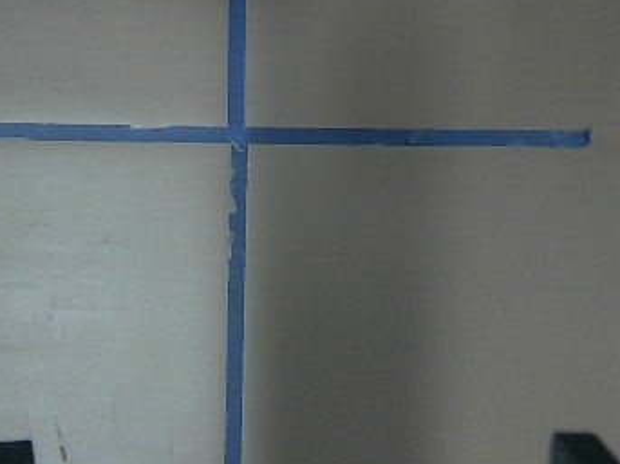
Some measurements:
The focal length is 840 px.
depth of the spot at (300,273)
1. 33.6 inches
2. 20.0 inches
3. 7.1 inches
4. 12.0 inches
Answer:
2
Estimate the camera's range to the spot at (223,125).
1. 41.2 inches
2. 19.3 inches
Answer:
2
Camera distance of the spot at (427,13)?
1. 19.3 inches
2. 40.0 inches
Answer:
1
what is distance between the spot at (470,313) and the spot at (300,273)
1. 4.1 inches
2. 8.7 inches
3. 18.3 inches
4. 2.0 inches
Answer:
1
